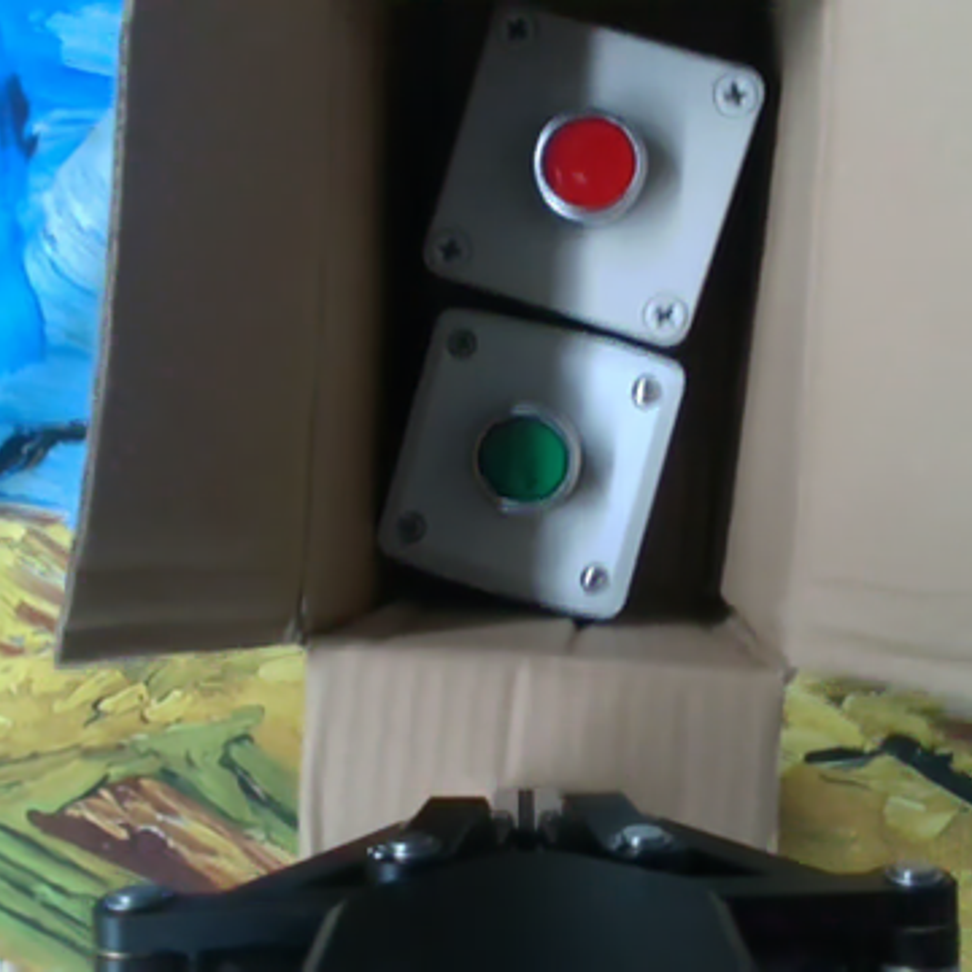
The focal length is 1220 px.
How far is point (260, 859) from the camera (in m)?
0.40
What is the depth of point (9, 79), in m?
0.40
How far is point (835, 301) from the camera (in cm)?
25.1
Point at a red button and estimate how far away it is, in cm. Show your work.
Location: (589, 157)
Opposite edges: (541, 164), (638, 164)
Size in pixels = 638 - 541 = 97 px
Actual size ~ 2.4 cm
Distance from the camera = focal length * actual size / size in pixels = 1220 * 2.4 / 97 = 30.2 cm
